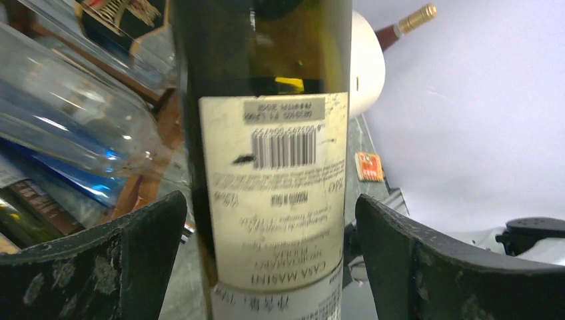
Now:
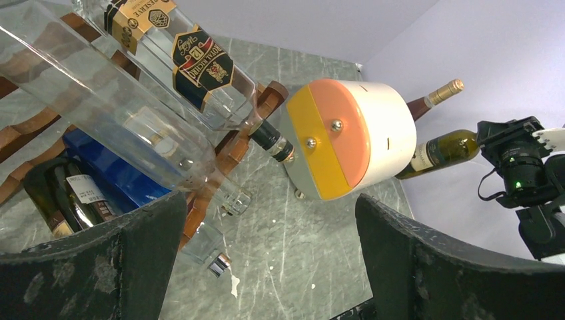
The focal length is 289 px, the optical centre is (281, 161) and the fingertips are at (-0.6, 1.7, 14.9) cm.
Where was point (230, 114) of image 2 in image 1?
[170, 69]
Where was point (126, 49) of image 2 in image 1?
out of view
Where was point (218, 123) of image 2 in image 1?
[154, 79]
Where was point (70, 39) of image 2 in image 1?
out of view
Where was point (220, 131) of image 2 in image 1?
[160, 88]
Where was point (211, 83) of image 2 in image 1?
[137, 28]
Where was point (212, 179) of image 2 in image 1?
[157, 156]
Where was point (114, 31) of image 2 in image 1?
out of view
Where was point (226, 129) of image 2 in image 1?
[162, 87]
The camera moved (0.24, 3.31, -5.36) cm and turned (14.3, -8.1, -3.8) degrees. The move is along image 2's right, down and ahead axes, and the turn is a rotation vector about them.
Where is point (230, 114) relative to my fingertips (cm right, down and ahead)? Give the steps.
Match in image 1: (170, 69)
Lens distortion: small
Without the rotation = (170, 69) rotated by (-14.3, 8.1, 3.8) degrees = (222, 141)
Parallax in y = 141 - 114 = 27 px
Pixels from centre = 141 - 161 = -20 px
Depth = (focal length * move down - pixels from centre * move ahead) / parallax = (289 * 3.31 - (-20) * (-5.36)) / 27 = (956.59 - 107.2) / 27 = 849.39 / 27 = 31.5 cm
Right of the camera = (x - centre x) * depth / focal length = (230 - 281) * 31.5 / 289 = -5.6 cm
Down from the camera = (y - centre y) * depth / focal length = (114 - 161) * 31.5 / 289 = -5.1 cm
From the fingertips = (right, down, depth) - fingertips = (-5.6, -5.1, 31.5) - (-0.6, 1.7, 14.9) = (-5.0, -6.8, 16.6) cm
Would the fingertips close on that exact spot? no
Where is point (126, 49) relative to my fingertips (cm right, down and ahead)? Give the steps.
Match in image 1: out of view, so can't triangulate
Depth: about 29.7 cm
Right of the camera: about -16.2 cm
Down from the camera: about -11.7 cm
From the fingertips = (right, down, depth) - fingertips = (-16.2, -11.7, 29.7) - (-0.6, 1.7, 14.9) = (-15.6, -13.4, 14.8) cm
Would the fingertips close on that exact spot? no
